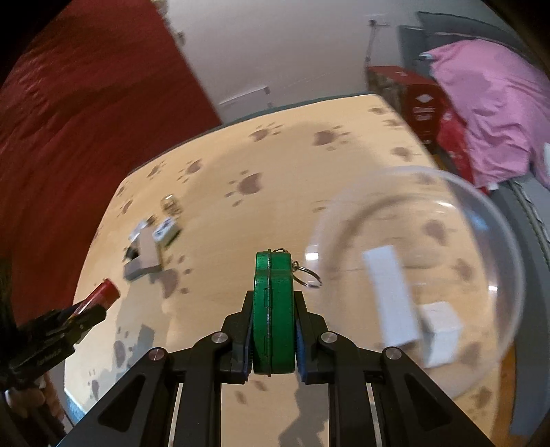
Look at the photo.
Does the green keychain tag seen at column 274, row 287 stretch wider than 4cm? Write 1 for yes and 0 for no.

0

Give the depth of the green keychain tag seen at column 274, row 287 relative to the camera.

10cm

